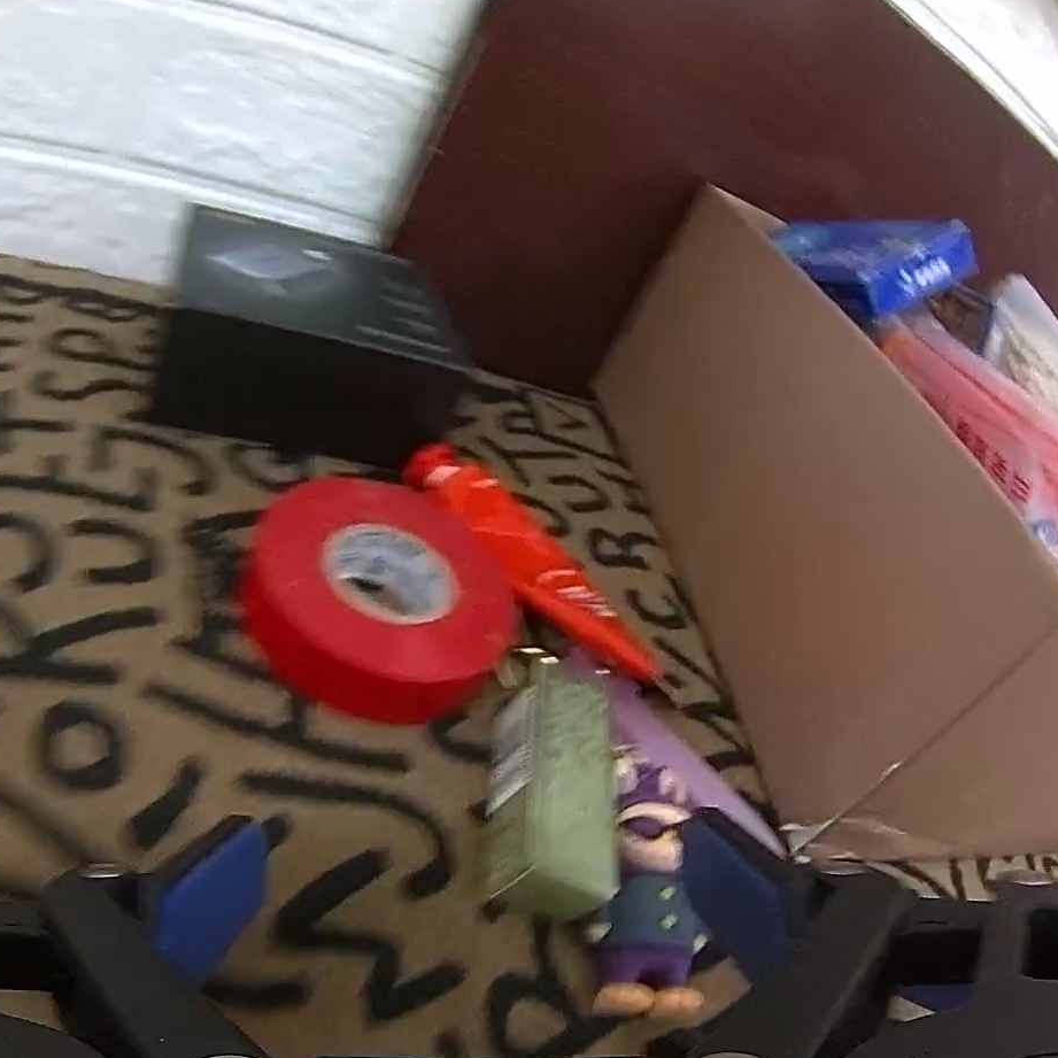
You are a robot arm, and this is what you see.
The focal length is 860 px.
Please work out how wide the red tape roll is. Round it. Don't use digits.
Three inches
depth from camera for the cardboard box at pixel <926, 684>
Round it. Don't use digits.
Eight inches
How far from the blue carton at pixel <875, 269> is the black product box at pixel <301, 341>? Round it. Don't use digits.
Seven inches
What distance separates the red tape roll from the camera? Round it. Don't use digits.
Nine inches
